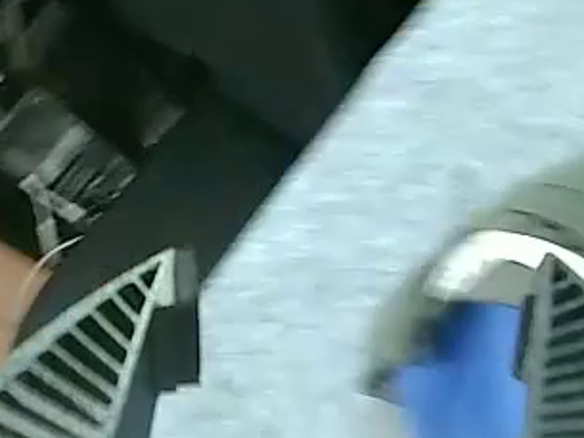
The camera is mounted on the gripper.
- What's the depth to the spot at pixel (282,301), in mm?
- Approximately 460 mm
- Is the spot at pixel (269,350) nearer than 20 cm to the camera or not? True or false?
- False
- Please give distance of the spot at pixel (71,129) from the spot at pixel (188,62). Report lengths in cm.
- Approximately 58.2 cm
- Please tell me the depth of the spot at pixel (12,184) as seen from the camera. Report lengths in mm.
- Approximately 1607 mm
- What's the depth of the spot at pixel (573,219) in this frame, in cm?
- Approximately 30.2 cm
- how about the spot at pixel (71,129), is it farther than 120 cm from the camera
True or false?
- True
